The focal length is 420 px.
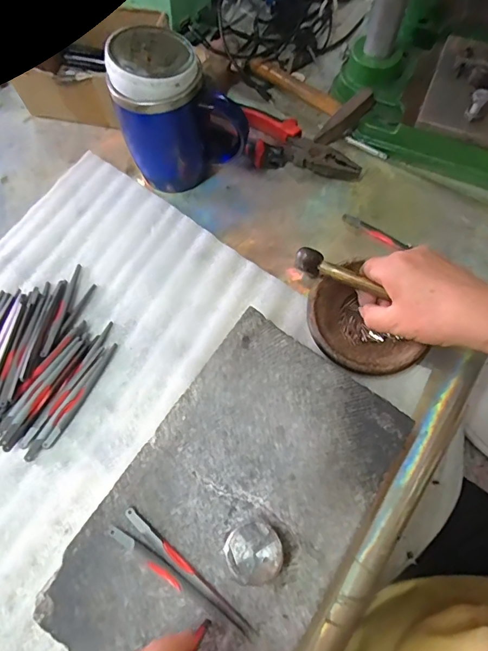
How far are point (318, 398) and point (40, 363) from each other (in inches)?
9.47

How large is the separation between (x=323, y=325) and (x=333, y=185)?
0.561 ft

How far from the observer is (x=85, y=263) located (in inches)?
16.56

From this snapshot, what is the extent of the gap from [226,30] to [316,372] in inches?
19.49

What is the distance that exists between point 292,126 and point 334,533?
1.326 feet

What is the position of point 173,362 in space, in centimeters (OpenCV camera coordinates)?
(-6.4, 3.4, 37.6)

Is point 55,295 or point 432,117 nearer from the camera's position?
point 55,295

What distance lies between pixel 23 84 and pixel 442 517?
2.092 ft

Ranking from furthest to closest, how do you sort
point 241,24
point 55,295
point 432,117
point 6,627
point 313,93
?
1. point 241,24
2. point 313,93
3. point 432,117
4. point 55,295
5. point 6,627

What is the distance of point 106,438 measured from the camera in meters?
0.352

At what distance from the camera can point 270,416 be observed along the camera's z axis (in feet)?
0.991

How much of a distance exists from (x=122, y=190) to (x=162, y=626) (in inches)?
15.61

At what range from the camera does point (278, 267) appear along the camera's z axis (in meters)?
0.424

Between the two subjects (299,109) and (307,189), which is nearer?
(307,189)

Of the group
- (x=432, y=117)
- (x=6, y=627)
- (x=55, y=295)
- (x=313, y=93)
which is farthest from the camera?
(x=313, y=93)

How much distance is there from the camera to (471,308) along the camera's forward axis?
0.293 metres

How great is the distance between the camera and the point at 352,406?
0.304 meters

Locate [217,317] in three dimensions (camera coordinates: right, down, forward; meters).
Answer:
(-0.025, -0.007, 0.394)

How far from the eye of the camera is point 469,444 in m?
0.851

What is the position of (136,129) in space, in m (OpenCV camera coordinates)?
(-0.100, -0.183, 0.389)

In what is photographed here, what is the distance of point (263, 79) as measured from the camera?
1.755 ft

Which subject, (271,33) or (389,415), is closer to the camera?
(389,415)

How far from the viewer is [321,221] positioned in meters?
0.444
